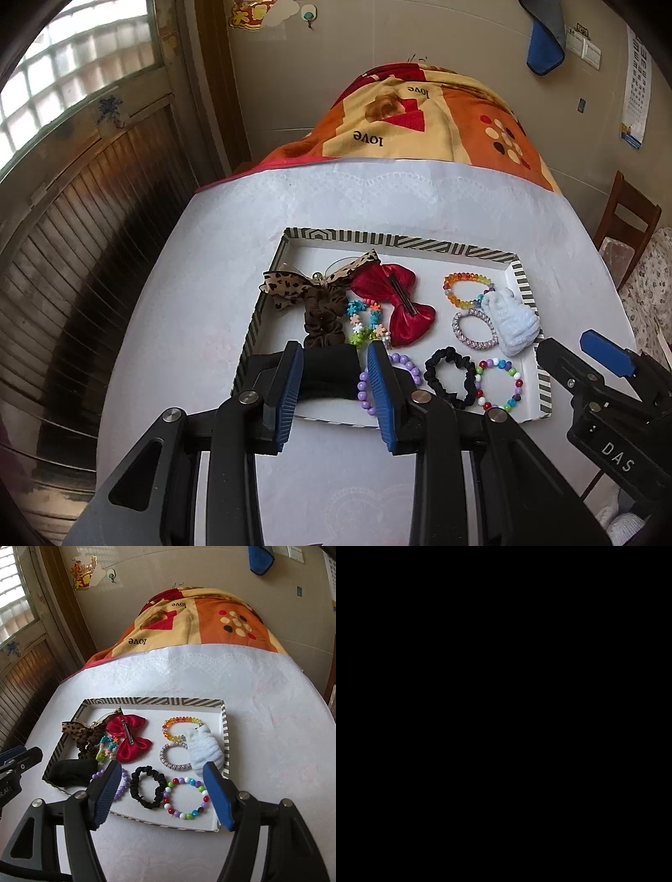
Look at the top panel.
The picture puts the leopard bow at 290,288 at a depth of 27 cm.
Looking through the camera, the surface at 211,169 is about 60 cm away.
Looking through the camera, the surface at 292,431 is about 22 cm away.
